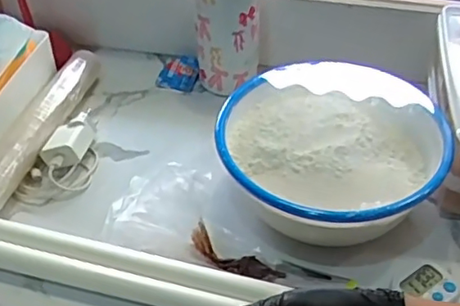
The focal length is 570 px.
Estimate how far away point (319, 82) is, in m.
0.630
